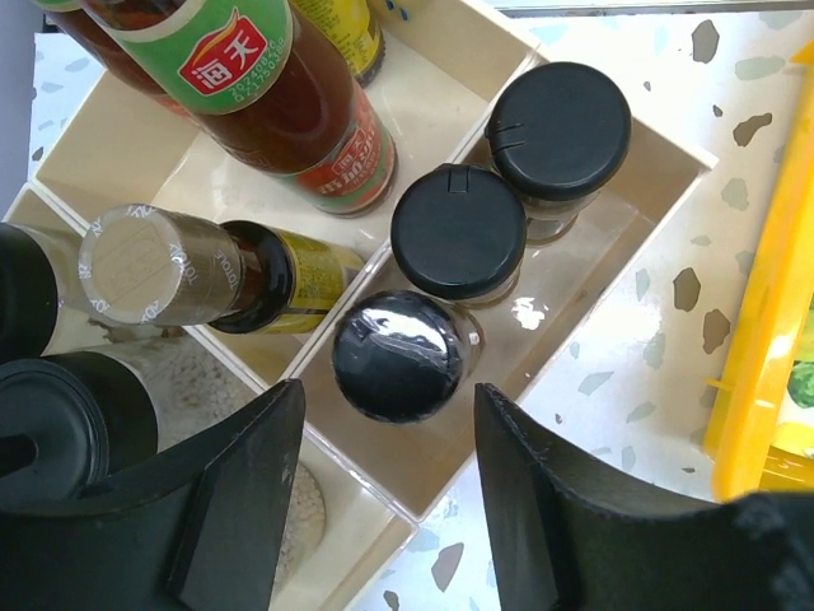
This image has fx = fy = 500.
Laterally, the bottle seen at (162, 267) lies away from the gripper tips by 1.9 inches left.
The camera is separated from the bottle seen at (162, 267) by 4.4 inches.
